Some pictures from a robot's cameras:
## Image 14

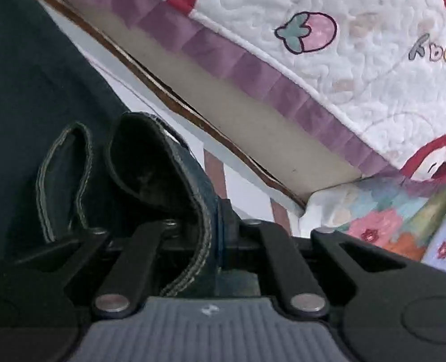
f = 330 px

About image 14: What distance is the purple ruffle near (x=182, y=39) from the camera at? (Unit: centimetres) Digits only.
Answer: 35.9
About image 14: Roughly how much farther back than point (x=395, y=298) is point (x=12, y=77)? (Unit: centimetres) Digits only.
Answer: 14.0
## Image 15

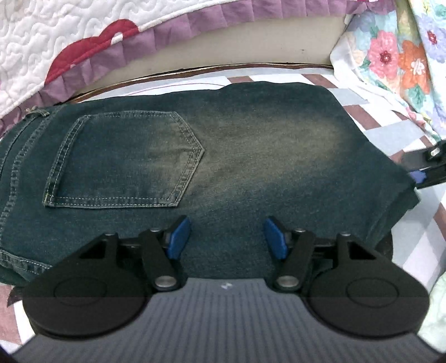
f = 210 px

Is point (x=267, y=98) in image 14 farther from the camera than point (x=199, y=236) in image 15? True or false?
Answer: true
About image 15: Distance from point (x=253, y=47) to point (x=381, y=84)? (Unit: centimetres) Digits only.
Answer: 40.4
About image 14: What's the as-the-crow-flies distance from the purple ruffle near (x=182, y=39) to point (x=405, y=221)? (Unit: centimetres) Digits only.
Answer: 62.9
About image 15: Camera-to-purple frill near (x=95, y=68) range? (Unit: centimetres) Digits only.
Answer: 28.2
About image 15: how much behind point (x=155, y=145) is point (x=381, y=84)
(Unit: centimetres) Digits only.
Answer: 25.2
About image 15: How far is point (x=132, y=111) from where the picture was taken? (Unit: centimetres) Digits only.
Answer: 21.9
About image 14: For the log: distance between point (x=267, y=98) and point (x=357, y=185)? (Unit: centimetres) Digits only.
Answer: 34.0
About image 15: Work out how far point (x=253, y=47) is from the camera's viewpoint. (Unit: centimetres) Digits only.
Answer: 38.2
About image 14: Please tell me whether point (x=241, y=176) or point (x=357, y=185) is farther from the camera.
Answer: point (x=357, y=185)
